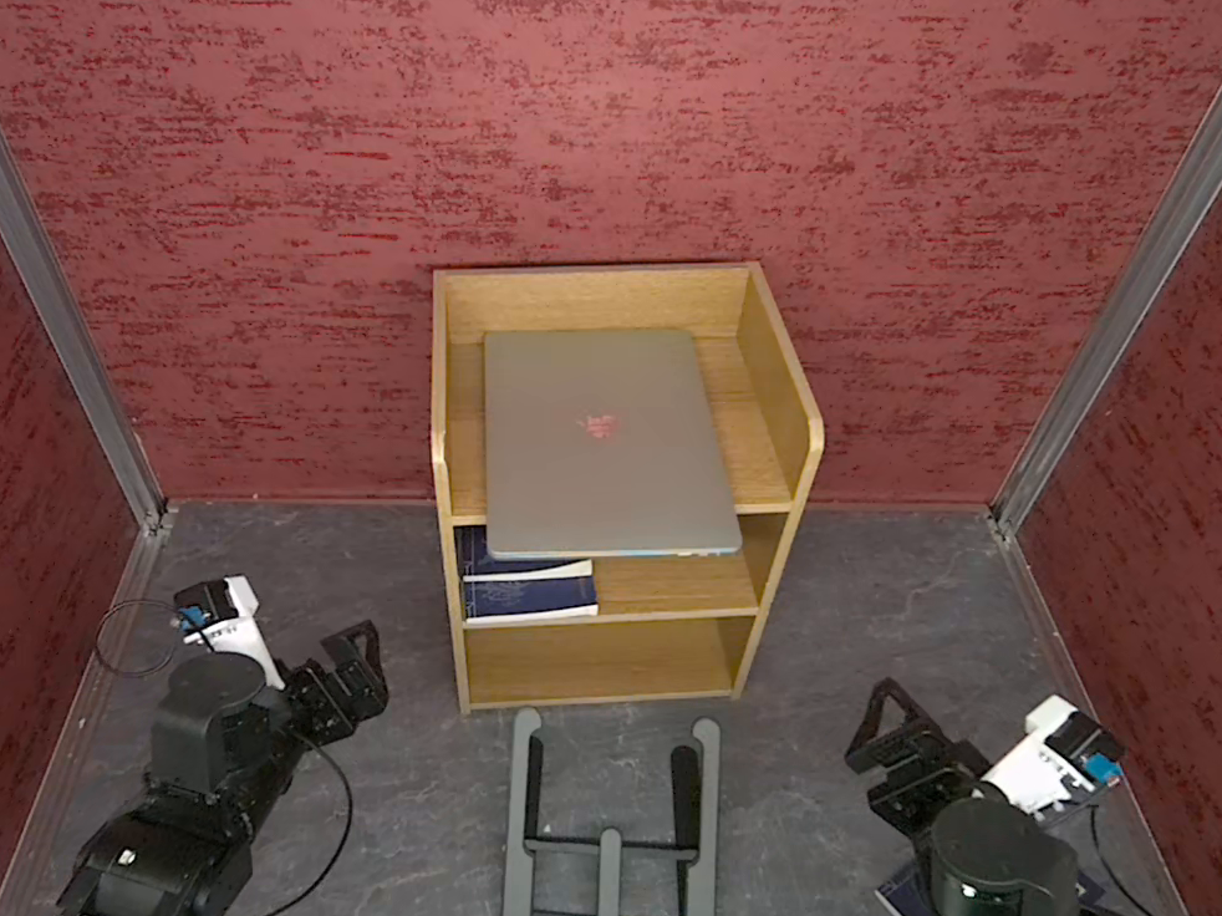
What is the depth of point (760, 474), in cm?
81.1
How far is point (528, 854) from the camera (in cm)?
86.4
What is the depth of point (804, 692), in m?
1.053
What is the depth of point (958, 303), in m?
1.028
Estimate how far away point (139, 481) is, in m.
1.210
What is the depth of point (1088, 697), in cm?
110.6
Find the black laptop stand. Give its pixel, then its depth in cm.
(611, 885), 86.2 cm
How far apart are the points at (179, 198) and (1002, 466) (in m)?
1.070
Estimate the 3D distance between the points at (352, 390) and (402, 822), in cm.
52.8
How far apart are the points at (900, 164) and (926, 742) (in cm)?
62.0
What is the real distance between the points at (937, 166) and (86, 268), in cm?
90.9
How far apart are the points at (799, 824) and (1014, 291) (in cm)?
64.5
